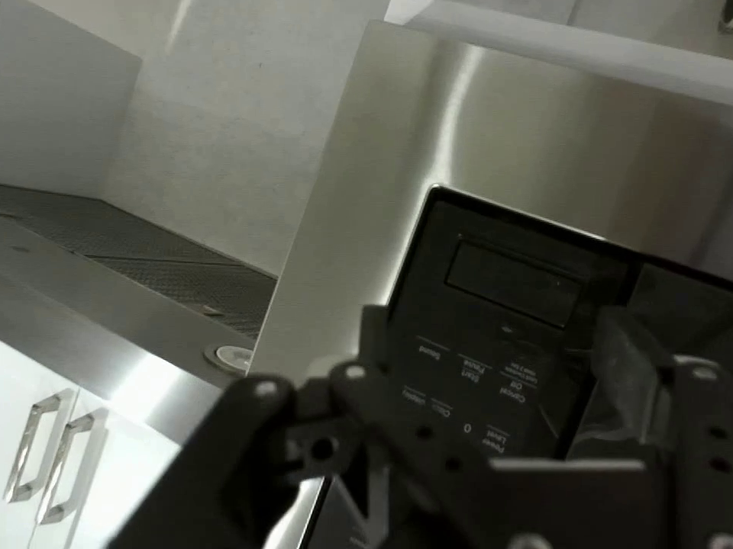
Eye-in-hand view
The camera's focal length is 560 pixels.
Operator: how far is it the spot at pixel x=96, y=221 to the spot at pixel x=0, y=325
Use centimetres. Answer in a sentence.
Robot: The Euclidean distance from the spot at pixel x=96, y=221 to the spot at pixel x=0, y=325 measures 42.6 centimetres.
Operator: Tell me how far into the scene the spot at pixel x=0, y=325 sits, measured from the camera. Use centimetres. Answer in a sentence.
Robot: The distance from the camera to the spot at pixel x=0, y=325 is 52.9 centimetres.
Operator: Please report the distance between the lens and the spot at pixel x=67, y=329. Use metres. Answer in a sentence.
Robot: The camera is separated from the spot at pixel x=67, y=329 by 0.497 metres.
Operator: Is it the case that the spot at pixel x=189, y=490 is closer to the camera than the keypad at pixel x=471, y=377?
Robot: yes
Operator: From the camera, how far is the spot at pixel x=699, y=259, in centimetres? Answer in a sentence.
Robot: The distance from the camera to the spot at pixel x=699, y=259 is 25.2 centimetres.
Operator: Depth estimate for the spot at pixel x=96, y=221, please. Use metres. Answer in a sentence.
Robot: The distance from the camera to the spot at pixel x=96, y=221 is 0.921 metres.
